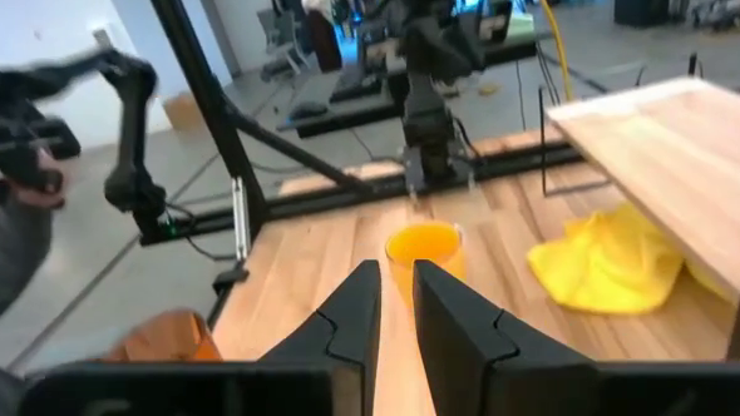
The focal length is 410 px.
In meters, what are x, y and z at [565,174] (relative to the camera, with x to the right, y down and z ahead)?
(0.332, -0.057, 0.696)

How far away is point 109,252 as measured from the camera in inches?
104.10

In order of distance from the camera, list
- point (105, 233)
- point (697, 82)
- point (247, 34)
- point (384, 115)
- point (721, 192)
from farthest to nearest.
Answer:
point (247, 34) → point (105, 233) → point (384, 115) → point (697, 82) → point (721, 192)

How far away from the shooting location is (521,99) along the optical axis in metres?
3.114

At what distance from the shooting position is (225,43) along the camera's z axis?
5.325m

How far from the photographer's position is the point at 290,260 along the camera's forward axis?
0.678 meters

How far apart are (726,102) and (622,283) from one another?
25.6 centimetres

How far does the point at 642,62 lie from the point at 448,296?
405.0cm

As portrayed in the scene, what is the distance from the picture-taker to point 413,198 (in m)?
0.744

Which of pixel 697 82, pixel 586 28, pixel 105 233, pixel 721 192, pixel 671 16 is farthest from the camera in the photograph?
pixel 586 28

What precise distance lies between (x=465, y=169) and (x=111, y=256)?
104.57 inches

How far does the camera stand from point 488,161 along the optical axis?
766 millimetres

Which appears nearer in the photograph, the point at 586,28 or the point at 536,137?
the point at 536,137

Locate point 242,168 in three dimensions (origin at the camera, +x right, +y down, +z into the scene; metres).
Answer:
(-0.236, -0.073, 0.749)

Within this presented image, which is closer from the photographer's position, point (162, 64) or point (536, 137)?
point (536, 137)

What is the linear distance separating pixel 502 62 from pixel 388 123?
33.5cm

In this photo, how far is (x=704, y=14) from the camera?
3713mm

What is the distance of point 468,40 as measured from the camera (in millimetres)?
440

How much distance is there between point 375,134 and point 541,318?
74.3 centimetres

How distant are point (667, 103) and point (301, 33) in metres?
4.908

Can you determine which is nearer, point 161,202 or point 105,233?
point 161,202

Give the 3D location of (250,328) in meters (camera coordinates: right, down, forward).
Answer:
(-0.166, 0.168, 0.560)

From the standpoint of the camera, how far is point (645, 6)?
3.897 metres
